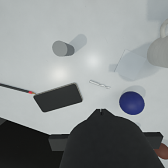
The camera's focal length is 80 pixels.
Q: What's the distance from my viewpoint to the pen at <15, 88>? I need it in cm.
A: approx. 28.5 centimetres
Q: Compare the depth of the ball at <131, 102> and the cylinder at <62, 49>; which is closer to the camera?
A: the cylinder
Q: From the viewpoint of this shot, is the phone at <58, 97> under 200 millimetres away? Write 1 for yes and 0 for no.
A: 0
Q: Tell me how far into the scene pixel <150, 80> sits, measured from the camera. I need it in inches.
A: approx. 9.5 inches
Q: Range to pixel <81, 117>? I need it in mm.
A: approx. 315 millimetres
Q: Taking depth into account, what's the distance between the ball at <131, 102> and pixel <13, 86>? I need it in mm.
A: approx. 364 millimetres
